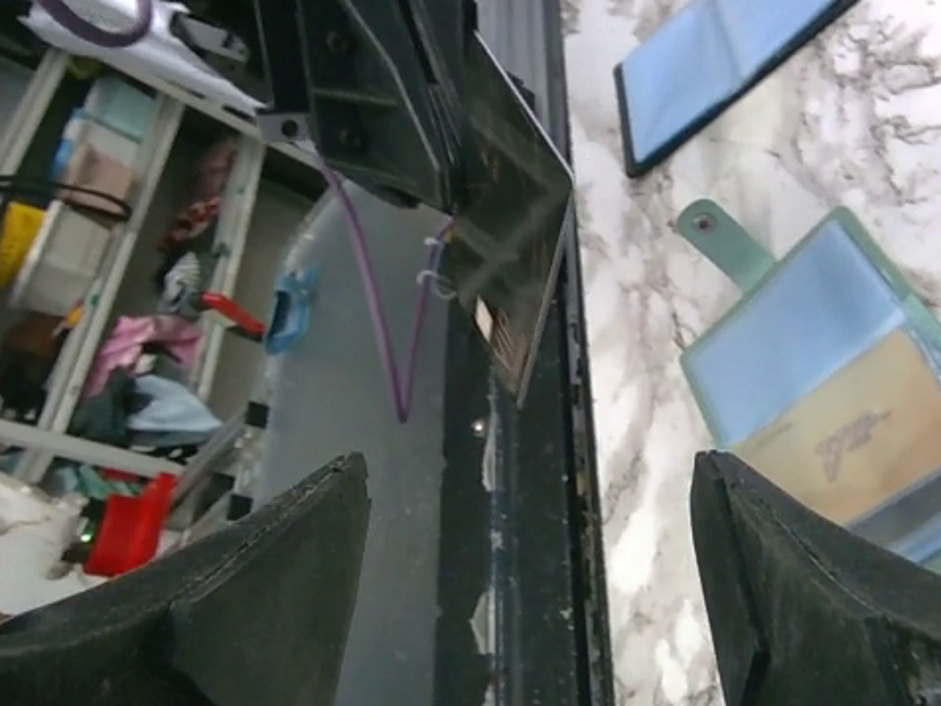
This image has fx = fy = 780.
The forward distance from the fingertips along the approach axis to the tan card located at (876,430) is 86 millimeters.
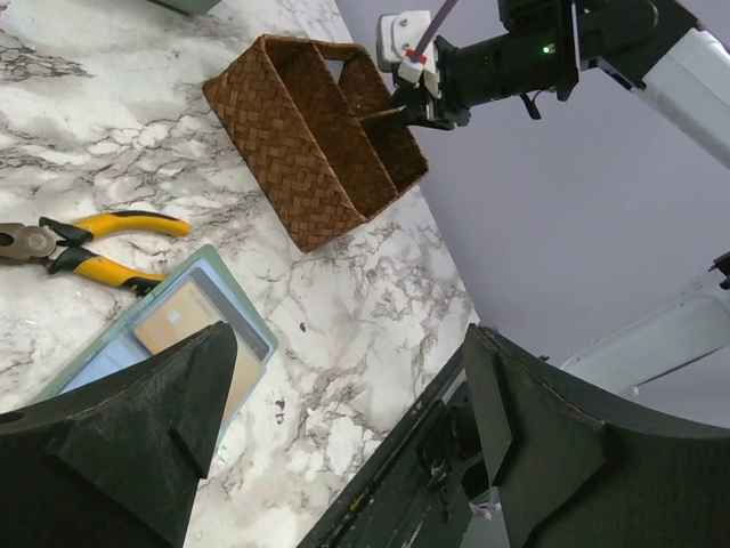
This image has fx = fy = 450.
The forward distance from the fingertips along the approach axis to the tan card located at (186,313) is 92 millimeters.
